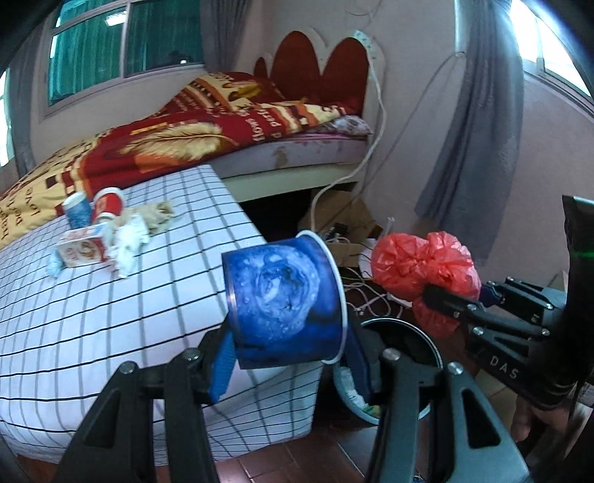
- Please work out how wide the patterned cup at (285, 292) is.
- Approx. 5.1 centimeters
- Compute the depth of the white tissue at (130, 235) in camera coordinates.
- Approx. 24.7 centimeters
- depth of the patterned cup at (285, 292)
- Approx. 9.8 centimeters
